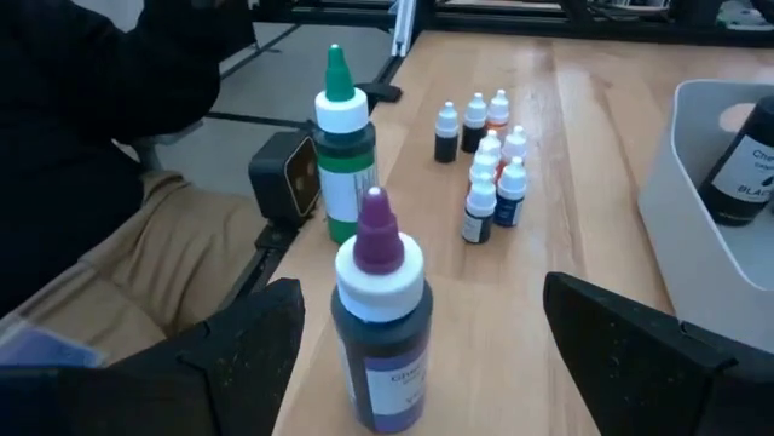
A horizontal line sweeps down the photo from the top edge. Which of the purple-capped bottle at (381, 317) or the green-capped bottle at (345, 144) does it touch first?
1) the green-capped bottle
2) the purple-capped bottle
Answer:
1) the green-capped bottle
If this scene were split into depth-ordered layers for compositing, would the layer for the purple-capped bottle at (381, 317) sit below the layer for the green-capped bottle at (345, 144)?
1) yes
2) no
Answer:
2) no
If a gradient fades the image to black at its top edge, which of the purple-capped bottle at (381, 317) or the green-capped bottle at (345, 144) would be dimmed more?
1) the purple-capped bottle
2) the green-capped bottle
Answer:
2) the green-capped bottle
